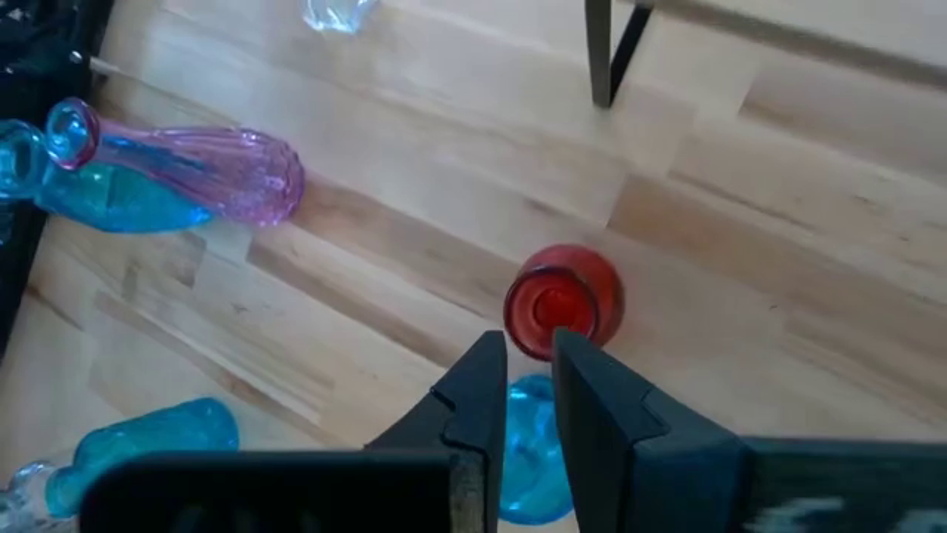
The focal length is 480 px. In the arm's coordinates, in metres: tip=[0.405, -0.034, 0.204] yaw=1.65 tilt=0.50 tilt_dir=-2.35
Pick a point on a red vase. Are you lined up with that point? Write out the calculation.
Red vase: at (564, 302)
Going straight down, the gripper lands at: (591, 313)
Gap right in the image ≈ -0.012 m
Gap up in the image ≈ 0.005 m
Image right, in the arm's axes = (cos(yaw), sin(yaw)) = (cos(1.65), sin(1.65)) = (-0.079, 0.997)
Image up, in the arm's axes = (-sin(yaw), cos(yaw)) = (-0.997, -0.079)
Move = gap right × image right + gap up × image up = -0.012 × (-0.079, 0.997) + 0.005 × (-0.997, -0.079) = (-0.004, -0.012) m
Goal = tip + move = (0.405, -0.034) + (-0.004, -0.012) = (0.401, -0.046) m
Distance to move = √((-0.004)² + (-0.012)²) = 0.013 m
Lined up (within 0.02 m)? 0.013 < 0.02, so yes
